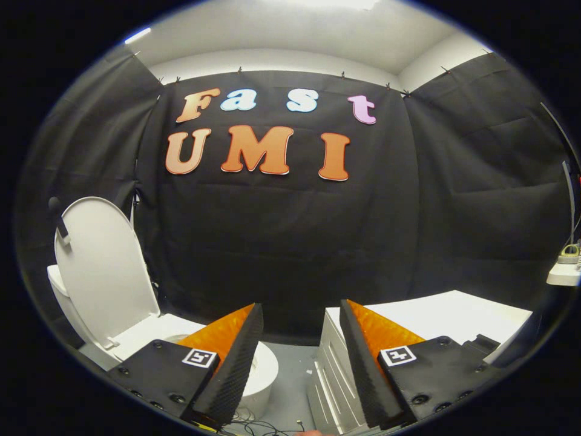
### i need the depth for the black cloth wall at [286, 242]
Approximately 100.7 centimetres

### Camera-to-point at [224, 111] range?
Approximately 100.6 centimetres

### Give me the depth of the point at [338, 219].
Approximately 100.3 centimetres

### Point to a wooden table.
This photo doesn't show any wooden table.

